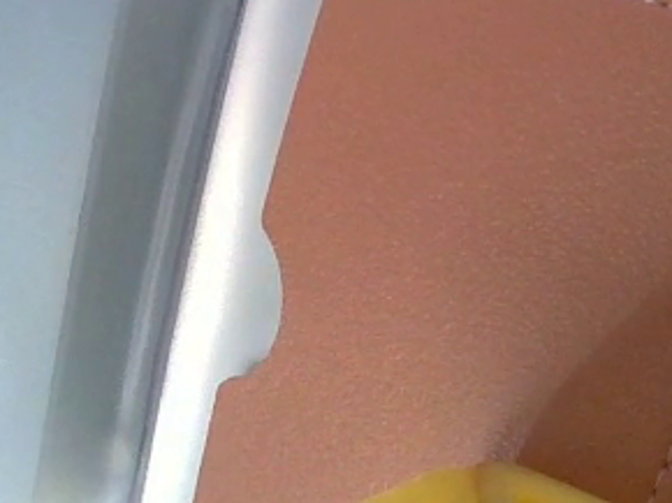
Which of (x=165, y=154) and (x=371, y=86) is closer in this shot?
(x=371, y=86)

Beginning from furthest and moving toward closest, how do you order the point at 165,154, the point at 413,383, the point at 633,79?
the point at 165,154, the point at 413,383, the point at 633,79

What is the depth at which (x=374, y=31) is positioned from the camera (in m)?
0.099

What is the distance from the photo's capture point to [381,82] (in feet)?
0.326

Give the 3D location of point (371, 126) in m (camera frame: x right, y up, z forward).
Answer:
(0.004, 0.014, 0.101)

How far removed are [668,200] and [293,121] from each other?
0.047 m

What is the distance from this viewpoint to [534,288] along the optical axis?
0.090m

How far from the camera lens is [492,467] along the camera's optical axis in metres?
0.090

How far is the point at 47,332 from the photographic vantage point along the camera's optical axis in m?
0.127

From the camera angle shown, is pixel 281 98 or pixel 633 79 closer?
pixel 633 79

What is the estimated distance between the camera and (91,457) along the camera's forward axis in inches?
5.38

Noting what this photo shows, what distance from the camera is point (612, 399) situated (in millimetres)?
86

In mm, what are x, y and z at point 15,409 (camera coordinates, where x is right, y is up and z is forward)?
(-43, -21, 131)

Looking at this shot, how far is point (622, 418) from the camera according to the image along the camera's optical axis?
86mm

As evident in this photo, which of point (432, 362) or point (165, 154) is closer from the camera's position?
point (432, 362)

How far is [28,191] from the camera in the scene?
0.393 feet

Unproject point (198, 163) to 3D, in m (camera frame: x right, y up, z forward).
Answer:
(-0.018, 0.012, 0.122)

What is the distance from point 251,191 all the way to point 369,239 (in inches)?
0.83

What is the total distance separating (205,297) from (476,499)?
2.10 inches

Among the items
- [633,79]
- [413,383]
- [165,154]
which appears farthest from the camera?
[165,154]

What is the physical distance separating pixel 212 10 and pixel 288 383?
4.7cm
